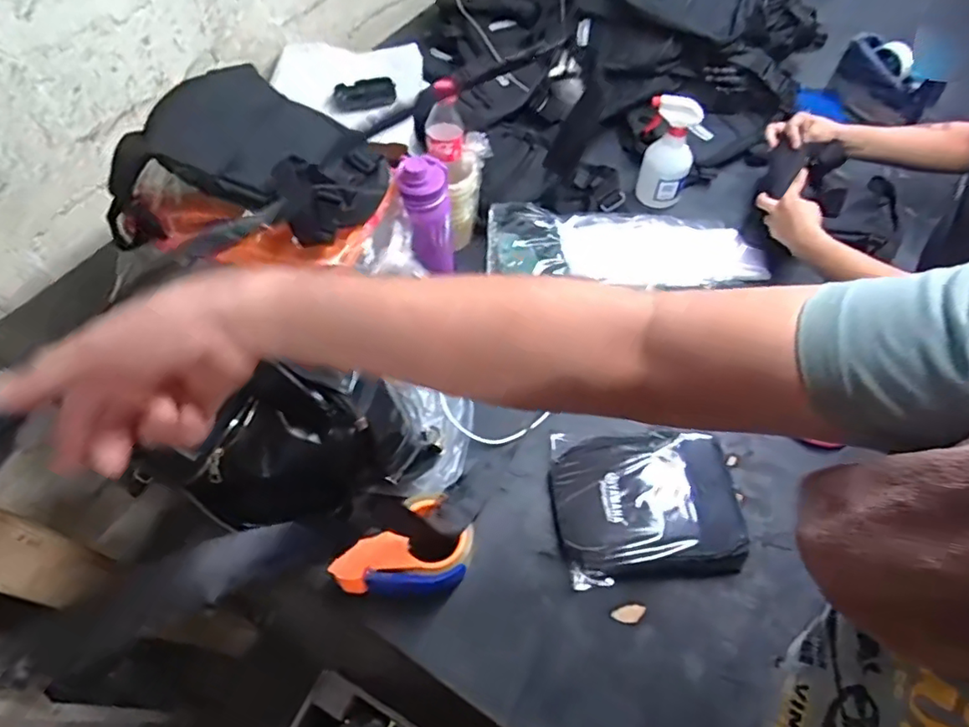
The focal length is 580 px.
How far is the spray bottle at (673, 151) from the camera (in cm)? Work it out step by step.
Edge pixels: (680, 95), (653, 209)
Real size ≈ 19.7 cm
Size in the image = √((680 - 653)² + (209 - 95)²) = 117 px
Distance = focal length × real size / size in the image = 580 × 19.7 / 117 = 97.7 cm
